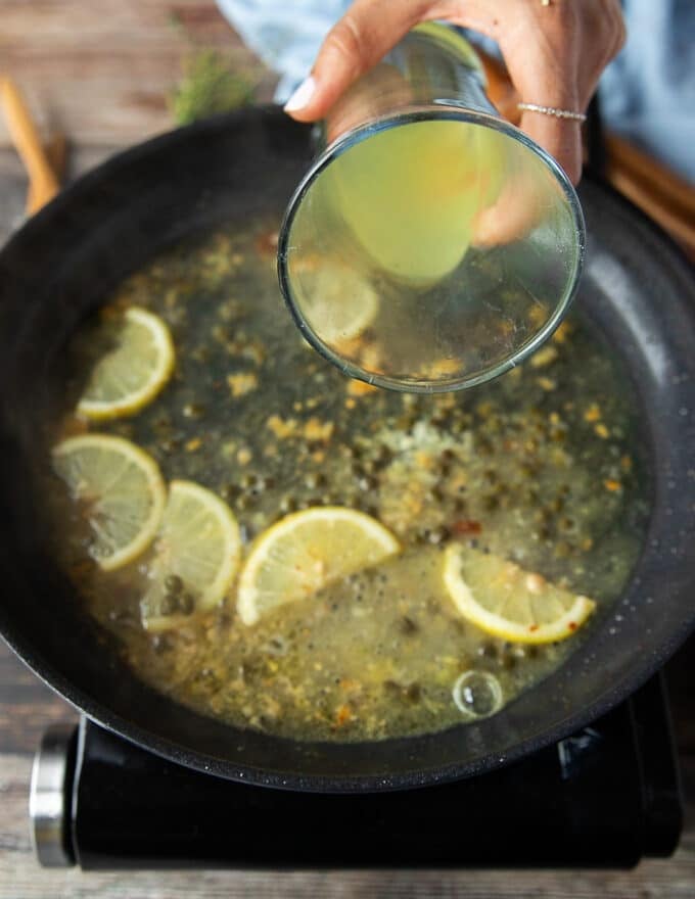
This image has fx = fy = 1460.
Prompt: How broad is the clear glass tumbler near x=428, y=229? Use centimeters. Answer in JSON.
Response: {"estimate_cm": 8.8}

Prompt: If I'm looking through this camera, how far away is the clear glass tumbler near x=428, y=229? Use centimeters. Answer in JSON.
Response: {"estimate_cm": 43.7}

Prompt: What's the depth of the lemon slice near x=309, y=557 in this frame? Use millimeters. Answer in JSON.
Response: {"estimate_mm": 495}

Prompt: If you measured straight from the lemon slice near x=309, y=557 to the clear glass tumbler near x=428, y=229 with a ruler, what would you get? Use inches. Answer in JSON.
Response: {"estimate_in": 4.9}

